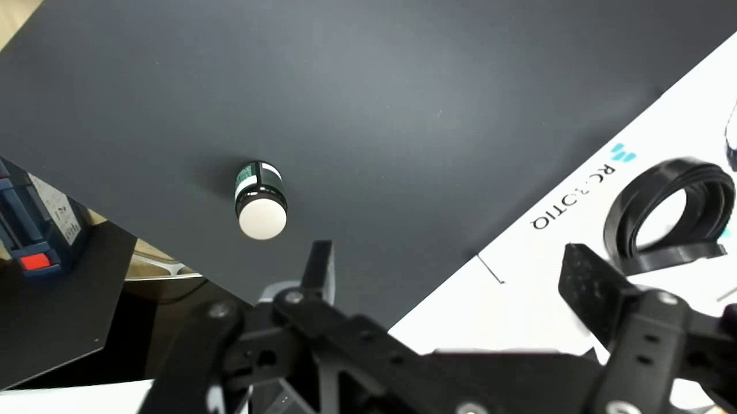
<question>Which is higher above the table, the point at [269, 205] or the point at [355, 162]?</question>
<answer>point at [269, 205]</answer>
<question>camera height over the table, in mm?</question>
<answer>567</answer>
